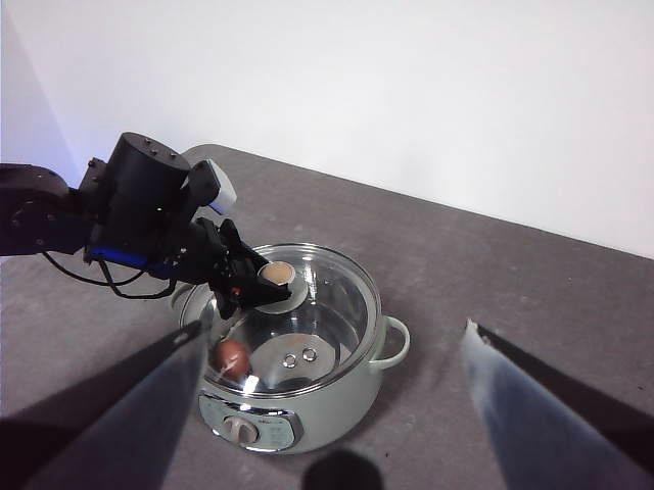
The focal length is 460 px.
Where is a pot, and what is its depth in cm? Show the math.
Location: (327, 413)
Opposite edges: (198, 412), (376, 287)
Apparent size = sqrt((376 - 198)^2 + (412 - 287)^2) = 218 px
Actual size ≈ 24.8 cm
Distance = focal length * actual size / apparent size = 460 * 24.8 / 218 = 52.3 cm
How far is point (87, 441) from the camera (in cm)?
7.2
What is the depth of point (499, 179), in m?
0.853
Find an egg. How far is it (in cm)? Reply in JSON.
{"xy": [233, 355], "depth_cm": 58.6}
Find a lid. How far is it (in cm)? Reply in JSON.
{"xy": [332, 296], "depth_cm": 62.3}
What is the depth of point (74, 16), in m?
1.155
